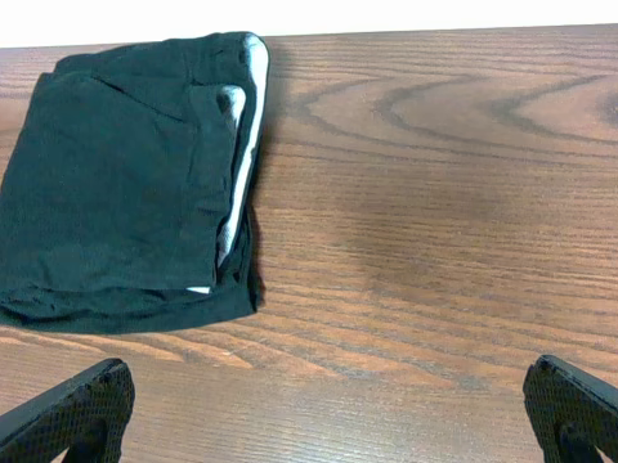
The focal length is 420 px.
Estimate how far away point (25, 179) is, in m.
0.377
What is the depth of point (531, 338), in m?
0.316
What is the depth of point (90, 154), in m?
0.379
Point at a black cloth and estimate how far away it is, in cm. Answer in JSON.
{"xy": [111, 210], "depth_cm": 35.7}
